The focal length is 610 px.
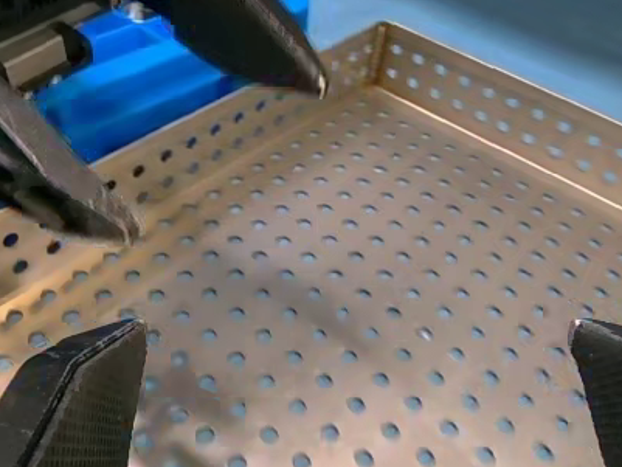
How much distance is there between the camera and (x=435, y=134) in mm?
339

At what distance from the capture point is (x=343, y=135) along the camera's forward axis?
0.331 meters

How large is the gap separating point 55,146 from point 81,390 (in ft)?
0.204

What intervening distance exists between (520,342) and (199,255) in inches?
5.31

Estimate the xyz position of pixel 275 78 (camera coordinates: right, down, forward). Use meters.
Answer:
(-0.010, -0.040, 0.161)

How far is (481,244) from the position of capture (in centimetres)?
28.1

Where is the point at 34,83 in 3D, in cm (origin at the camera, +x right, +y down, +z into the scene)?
(-7.4, -4.0, 16.3)

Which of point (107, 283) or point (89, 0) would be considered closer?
point (89, 0)

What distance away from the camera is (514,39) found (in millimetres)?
420

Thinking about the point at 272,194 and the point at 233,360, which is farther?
the point at 272,194

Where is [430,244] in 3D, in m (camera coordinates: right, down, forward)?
(0.053, 0.005, 0.278)

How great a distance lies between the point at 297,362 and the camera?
0.741 feet

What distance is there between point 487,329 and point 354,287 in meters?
0.056

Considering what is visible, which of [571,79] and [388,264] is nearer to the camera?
[388,264]

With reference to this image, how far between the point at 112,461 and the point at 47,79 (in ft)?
0.401

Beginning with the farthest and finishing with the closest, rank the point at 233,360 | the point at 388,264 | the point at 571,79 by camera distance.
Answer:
the point at 571,79
the point at 388,264
the point at 233,360

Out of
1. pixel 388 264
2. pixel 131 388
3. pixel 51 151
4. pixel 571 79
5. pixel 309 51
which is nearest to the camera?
pixel 131 388

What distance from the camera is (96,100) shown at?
0.246 metres

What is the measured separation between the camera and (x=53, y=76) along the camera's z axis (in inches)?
6.64

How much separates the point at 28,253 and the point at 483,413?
7.00 inches

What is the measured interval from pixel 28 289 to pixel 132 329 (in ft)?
0.527

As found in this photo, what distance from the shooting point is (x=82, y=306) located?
0.230m

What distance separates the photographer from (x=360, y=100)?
0.358 meters
